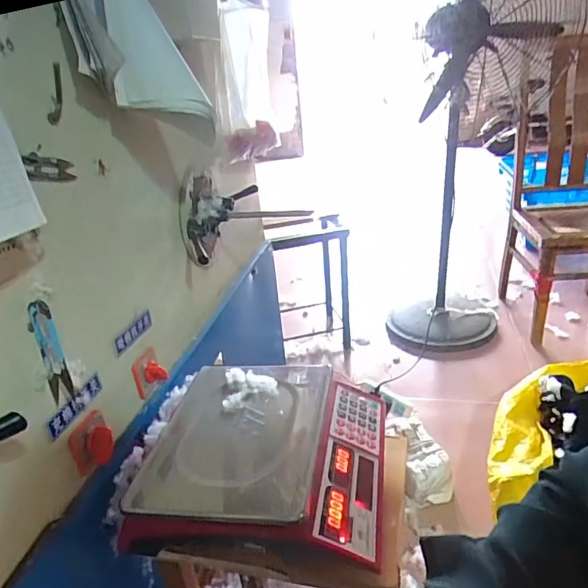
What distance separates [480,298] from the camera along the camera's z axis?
6.711ft

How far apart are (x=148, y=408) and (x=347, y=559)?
35.1 cm

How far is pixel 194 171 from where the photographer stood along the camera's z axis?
903 millimetres

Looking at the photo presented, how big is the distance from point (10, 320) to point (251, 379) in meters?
0.359

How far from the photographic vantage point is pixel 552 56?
4.972 feet

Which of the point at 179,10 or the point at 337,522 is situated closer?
the point at 337,522

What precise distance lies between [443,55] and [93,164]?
3.992 feet

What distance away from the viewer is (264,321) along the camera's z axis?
180.5 centimetres

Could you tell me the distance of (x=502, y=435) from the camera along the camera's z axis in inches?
45.40

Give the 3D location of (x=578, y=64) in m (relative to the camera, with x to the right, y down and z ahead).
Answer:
(1.031, -0.831, 1.712)

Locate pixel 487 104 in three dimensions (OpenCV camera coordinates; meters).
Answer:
(0.652, -0.636, 1.595)

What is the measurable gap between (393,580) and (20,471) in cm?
42.9

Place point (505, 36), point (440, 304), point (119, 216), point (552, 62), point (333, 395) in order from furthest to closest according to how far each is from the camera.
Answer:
1. point (440, 304)
2. point (552, 62)
3. point (505, 36)
4. point (333, 395)
5. point (119, 216)

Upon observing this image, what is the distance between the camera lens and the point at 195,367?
1.853 meters

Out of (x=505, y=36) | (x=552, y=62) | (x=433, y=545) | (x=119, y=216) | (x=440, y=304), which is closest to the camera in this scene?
(x=433, y=545)

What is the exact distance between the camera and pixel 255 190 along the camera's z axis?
3.451 feet

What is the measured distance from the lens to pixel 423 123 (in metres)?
1.554

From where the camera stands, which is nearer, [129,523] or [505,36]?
[129,523]

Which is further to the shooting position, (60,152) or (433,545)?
(60,152)

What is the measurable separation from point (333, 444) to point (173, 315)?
1.109 ft

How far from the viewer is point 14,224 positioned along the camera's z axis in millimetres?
423

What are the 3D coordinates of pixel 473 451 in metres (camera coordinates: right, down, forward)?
(0.500, 0.437, 1.321)

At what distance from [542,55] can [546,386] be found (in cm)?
101.2
